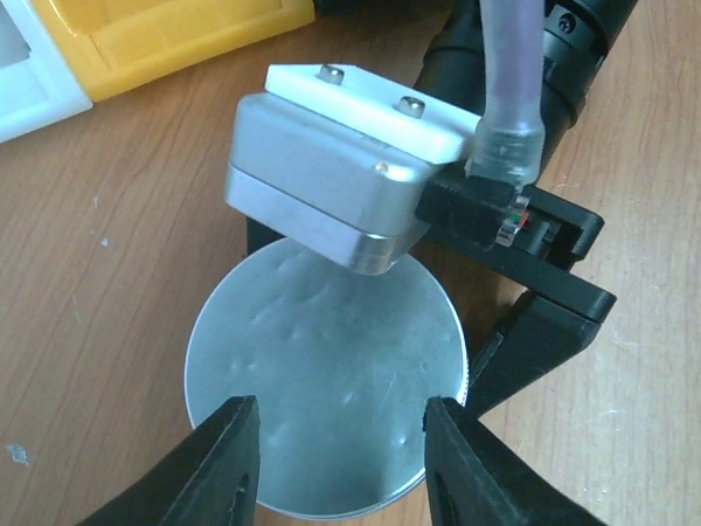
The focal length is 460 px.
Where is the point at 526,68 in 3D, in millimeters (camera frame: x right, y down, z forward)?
(29, -32, 75)

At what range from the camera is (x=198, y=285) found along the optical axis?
21.4cm

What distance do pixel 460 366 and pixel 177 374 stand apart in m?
0.132

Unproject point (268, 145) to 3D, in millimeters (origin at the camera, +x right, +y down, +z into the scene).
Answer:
(-16, -23, 90)

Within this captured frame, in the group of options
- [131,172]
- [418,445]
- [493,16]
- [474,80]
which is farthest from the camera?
[131,172]

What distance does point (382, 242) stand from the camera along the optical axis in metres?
0.089

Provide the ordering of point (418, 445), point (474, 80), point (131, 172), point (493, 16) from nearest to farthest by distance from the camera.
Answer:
point (493, 16) < point (418, 445) < point (474, 80) < point (131, 172)

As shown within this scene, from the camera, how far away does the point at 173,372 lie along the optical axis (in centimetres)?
20.1

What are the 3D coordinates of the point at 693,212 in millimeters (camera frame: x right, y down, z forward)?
(156, -23, 209)

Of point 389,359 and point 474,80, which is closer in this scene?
point 389,359

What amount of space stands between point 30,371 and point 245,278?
0.460ft

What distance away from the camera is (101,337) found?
20.9 cm

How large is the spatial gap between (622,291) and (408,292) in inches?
4.70

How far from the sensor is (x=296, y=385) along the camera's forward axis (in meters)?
0.129

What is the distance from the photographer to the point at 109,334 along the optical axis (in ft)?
0.687

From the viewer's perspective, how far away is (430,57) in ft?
0.535

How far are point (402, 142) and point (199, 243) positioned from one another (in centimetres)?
16.1

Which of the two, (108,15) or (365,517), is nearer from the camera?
(365,517)

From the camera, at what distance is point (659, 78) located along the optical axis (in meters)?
0.234

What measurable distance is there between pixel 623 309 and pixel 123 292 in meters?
0.226

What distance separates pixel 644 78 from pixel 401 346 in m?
0.208

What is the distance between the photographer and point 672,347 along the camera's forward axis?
0.622 feet

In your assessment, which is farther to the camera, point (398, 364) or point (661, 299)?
point (661, 299)
